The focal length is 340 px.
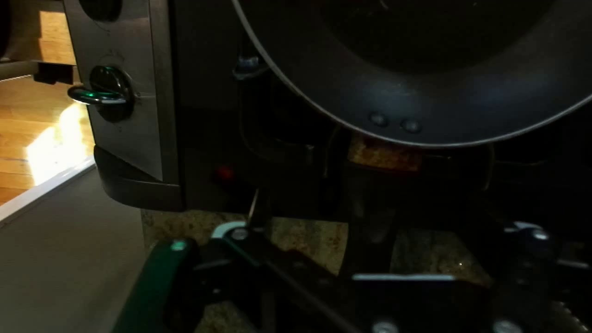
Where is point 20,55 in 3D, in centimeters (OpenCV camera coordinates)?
(-29.0, -11.8, 35.4)

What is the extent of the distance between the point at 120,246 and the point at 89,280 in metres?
0.120

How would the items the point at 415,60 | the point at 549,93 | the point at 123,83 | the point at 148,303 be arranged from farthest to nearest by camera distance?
1. the point at 123,83
2. the point at 415,60
3. the point at 549,93
4. the point at 148,303

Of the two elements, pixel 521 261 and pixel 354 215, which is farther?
pixel 354 215

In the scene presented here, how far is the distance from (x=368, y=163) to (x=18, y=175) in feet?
5.568

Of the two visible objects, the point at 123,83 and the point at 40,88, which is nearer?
the point at 123,83

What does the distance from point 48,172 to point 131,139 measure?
139.3 cm

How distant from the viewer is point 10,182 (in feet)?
4.591

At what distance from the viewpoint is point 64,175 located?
1.031 metres

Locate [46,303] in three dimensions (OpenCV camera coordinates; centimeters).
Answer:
(-42.4, 22.8, 57.2)

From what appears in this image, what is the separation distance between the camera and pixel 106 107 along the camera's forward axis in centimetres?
27.3

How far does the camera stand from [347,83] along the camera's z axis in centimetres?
17.5

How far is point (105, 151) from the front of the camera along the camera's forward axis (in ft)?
1.026

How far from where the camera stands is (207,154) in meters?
0.272

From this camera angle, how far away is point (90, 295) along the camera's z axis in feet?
1.988

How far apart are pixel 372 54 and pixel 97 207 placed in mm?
921

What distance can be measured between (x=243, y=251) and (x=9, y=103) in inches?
63.80

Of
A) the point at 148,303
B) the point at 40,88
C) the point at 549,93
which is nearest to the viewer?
the point at 148,303

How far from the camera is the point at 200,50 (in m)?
0.241

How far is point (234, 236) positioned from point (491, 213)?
99 millimetres

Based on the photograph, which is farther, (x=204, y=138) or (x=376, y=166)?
(x=204, y=138)

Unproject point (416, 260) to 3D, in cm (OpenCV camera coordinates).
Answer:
(10.6, 8.3, 30.6)

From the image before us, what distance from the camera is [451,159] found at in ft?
0.791
